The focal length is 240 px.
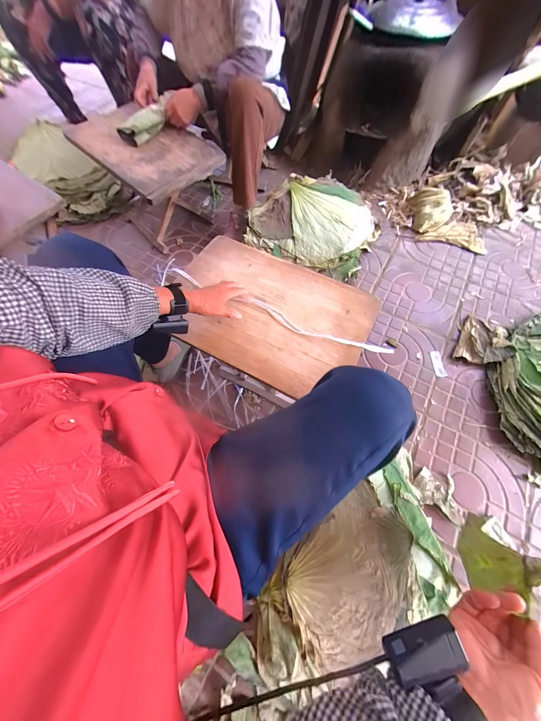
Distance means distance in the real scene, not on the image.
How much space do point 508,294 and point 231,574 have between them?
49.37 inches

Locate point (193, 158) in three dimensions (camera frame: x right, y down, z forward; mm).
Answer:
(-249, -654, 773)

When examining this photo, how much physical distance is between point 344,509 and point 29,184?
4.106 feet

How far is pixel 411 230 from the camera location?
1046 millimetres

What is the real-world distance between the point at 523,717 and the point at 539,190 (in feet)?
5.509

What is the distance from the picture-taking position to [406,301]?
92.1 cm

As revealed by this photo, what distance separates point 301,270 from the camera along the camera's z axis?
63.6cm

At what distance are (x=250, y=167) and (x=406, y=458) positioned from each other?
1.184 metres

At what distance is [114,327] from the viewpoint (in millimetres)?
362

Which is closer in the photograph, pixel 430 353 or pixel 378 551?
pixel 378 551

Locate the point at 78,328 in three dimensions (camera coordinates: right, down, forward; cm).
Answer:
(-26.5, -4.5, 33.0)

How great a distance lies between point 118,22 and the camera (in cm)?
81.8

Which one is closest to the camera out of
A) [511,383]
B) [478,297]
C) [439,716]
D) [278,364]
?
[439,716]

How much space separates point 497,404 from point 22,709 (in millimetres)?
1002

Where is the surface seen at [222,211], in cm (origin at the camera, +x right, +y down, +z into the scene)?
(-23.2, -71.9, 115.4)

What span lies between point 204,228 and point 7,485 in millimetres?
1196

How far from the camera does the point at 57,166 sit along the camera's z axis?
39.40 inches

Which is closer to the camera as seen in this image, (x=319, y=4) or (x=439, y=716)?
(x=439, y=716)

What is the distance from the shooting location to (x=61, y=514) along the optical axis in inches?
5.33

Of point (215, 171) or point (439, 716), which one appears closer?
point (439, 716)

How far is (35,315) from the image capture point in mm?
278

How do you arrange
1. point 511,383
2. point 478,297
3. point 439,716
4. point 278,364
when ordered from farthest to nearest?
point 478,297 → point 511,383 → point 278,364 → point 439,716

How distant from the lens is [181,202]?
1041mm
